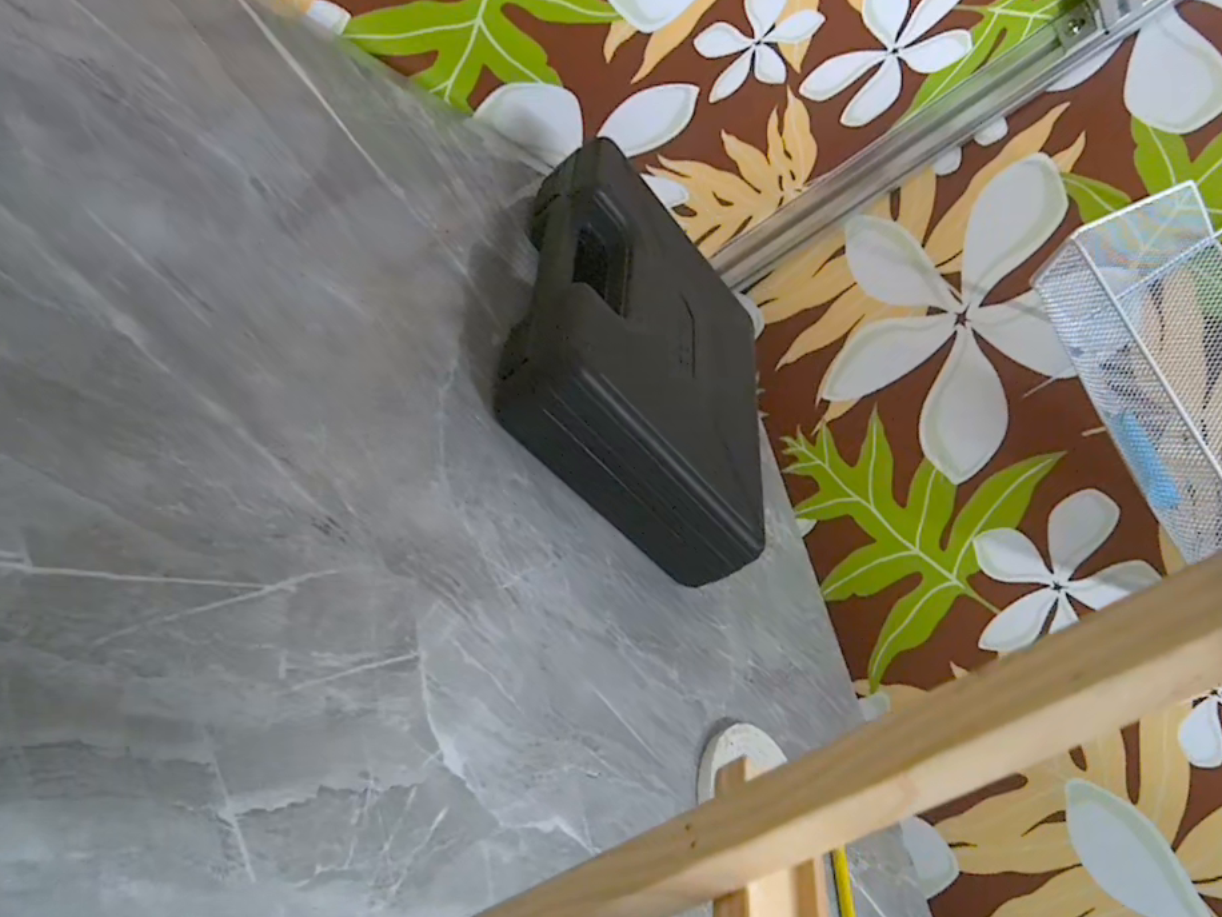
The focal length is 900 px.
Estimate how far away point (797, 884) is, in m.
0.158
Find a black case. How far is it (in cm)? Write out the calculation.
Location: (629, 362)
Endpoints: (539, 258), (763, 545)
Size in pixels = sqrt((763 - 539)^2 + (545 - 258)^2) = 364 px
True size ≈ 20.9 cm
Depth = focal length * true size / size in pixels = 900 * 20.9 / 364 = 51.7 cm
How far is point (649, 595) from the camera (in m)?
0.550
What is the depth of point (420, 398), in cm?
44.6
